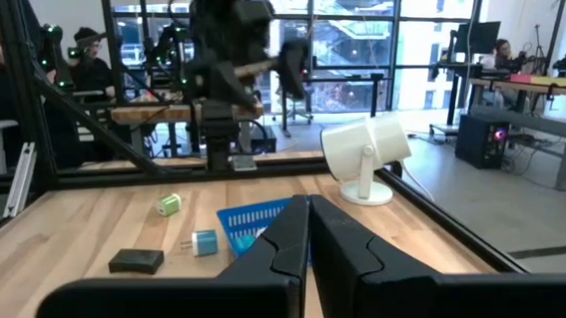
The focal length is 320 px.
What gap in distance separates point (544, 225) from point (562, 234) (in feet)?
0.344

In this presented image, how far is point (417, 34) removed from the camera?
4320mm

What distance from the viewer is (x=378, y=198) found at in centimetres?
62.3

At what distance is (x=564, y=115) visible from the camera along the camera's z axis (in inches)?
114.78

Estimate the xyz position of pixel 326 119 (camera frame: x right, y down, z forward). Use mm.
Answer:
(600, -547, 4440)

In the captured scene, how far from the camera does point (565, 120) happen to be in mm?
2738

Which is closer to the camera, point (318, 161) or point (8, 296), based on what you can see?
point (8, 296)

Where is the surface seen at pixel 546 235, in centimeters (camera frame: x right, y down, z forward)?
(163.9, 47.8, 200.4)

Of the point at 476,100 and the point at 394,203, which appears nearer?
the point at 394,203

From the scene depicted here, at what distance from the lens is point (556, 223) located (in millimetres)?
2134

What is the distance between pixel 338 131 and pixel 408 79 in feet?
14.187

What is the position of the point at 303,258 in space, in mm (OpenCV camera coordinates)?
(4, 20, 66)

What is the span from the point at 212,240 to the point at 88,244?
0.640 feet

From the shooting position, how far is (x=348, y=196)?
632 millimetres

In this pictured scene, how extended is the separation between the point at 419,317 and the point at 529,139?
150.62 inches

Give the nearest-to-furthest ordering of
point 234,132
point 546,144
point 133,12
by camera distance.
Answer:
point 234,132
point 546,144
point 133,12

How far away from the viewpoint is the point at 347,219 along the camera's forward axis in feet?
0.277

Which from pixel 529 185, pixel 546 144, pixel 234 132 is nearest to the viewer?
pixel 234 132

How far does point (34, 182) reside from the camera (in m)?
0.657

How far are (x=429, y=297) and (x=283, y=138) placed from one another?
11.663 ft

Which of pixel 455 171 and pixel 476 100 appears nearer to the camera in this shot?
pixel 455 171

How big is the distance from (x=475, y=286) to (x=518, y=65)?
408.8cm

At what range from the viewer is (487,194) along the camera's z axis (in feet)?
8.417
